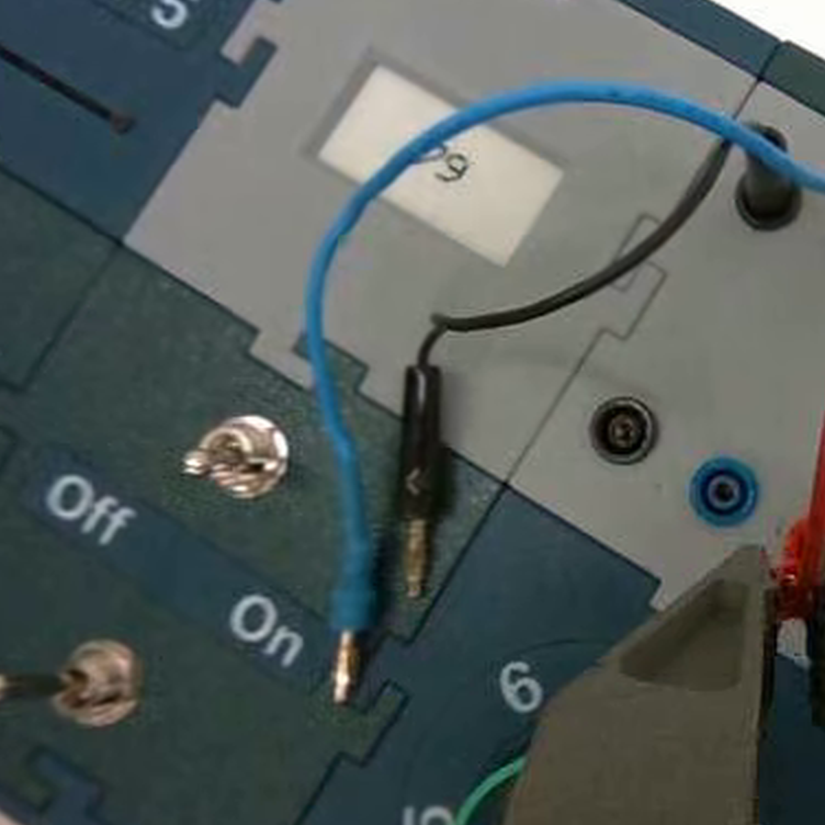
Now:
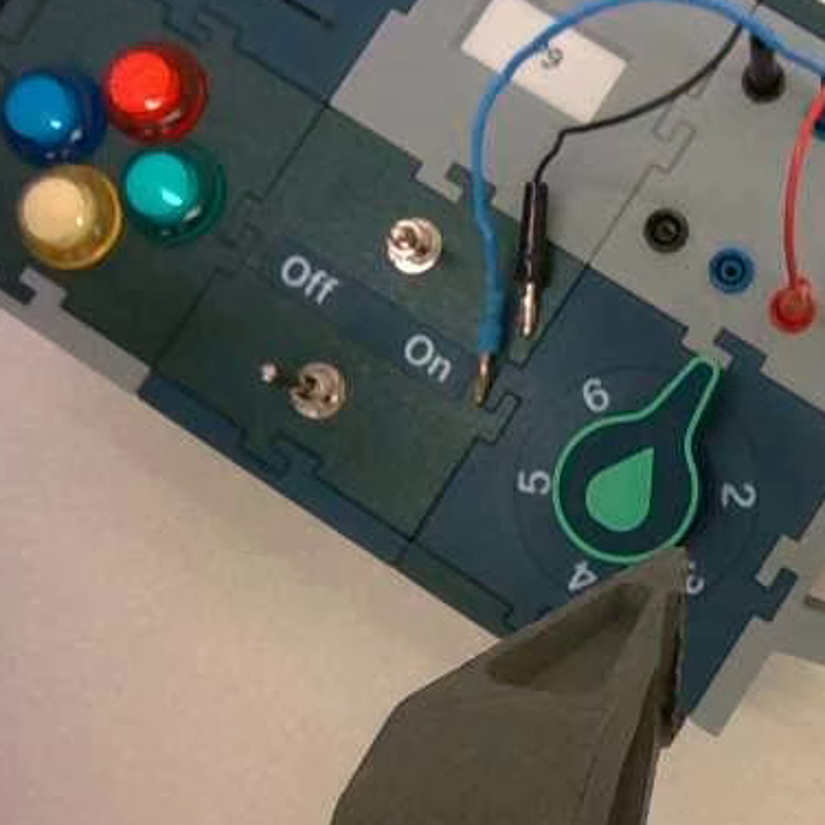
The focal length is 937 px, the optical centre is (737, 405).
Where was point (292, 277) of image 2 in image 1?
[65, 506]
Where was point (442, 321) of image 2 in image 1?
[288, 572]
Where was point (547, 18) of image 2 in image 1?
[444, 107]
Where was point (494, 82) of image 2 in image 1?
[363, 208]
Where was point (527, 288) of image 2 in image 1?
[415, 521]
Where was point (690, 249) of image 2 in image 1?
[661, 458]
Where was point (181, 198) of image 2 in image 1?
out of view
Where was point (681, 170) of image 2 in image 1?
[645, 336]
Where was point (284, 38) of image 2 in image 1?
[58, 146]
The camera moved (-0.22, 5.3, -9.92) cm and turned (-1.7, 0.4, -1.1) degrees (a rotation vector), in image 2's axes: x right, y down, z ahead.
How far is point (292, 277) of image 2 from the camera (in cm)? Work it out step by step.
Same point in image 1: (65, 506)
Lens distortion: small
With the camera's turn undone = (65, 506) rotated by (1.7, -0.4, 1.1) degrees = (55, 465)
Disparity in x = 55 - 292 = -237 px
Pixels from centre = 55 - 737 = -682 px
Depth = (focal length * move right - pixels from centre * move ahead) / disparity = (937 * (-0.22) - (-682) * (-9.92)) / (-237) = (-206.14 - 6765.44) / (-237) = -6971.58 / (-237) = 29.4 cm
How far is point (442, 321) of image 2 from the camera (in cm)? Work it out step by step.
Same point in image 1: (288, 572)
Lens distortion: small
With the camera's turn undone = (288, 572) rotated by (1.7, -0.4, 1.1) degrees = (279, 535)
Disparity in y = 535 - 321 = 214 px
Pixels from centre = 535 - 405 = 130 px
Depth = (focal length * move down - pixels from centre * move ahead) / disparity = (937 * 5.3 - 130 * (-9.92)) / 214 = (4966.1 - (-1289.6)) / 214 = 6255.7 / 214 = 29.2 cm
